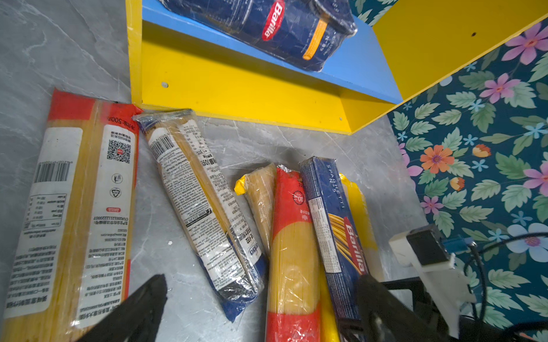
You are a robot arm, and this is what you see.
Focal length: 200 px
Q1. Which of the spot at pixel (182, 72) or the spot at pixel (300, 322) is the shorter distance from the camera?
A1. The spot at pixel (300, 322)

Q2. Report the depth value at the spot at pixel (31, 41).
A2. 22.8 cm

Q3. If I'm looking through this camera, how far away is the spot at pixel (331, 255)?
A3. 27.6 cm

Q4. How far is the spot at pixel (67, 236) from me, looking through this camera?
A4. 16.8 cm

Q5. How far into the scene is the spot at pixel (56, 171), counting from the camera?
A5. 18.1 cm

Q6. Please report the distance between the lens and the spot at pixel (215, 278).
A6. 23.7 cm

